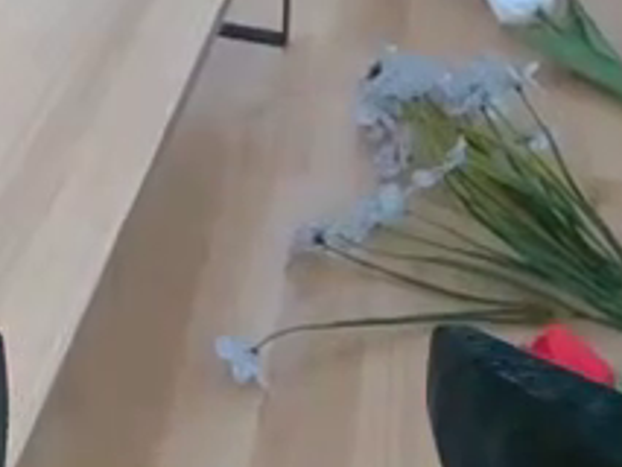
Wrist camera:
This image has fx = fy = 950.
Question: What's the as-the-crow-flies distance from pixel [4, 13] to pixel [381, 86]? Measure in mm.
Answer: I get 247 millimetres.

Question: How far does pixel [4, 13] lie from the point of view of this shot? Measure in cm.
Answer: 44.4 centimetres, roughly.

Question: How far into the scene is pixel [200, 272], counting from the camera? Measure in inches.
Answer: I'd say 21.2 inches.

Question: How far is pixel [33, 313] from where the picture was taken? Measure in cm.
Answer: It's about 35.6 centimetres away.

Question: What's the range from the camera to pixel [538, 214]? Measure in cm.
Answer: Pixel [538, 214] sits about 56.1 centimetres away.

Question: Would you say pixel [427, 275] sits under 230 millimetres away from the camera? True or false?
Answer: false

